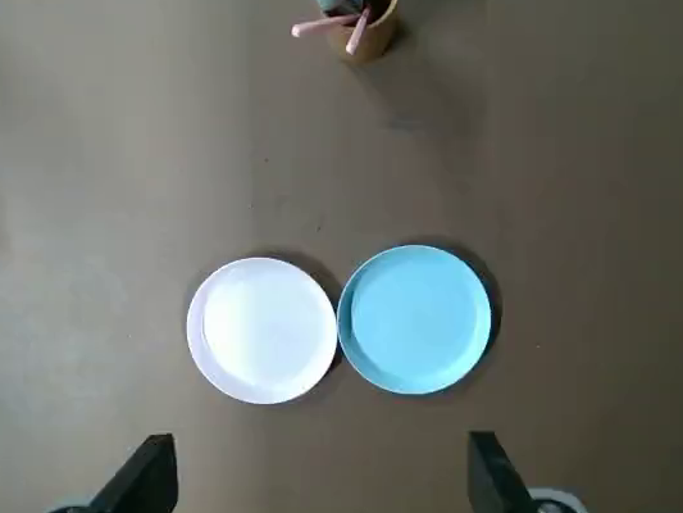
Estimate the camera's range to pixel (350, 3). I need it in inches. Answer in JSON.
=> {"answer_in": 18.6}
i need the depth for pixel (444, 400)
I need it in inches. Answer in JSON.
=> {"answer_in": 24.4}
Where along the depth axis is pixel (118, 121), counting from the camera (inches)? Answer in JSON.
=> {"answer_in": 23.5}
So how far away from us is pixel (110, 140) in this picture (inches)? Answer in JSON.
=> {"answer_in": 23.6}
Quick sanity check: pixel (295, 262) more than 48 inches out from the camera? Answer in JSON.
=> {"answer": false}
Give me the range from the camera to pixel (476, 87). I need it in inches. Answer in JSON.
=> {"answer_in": 22.3}
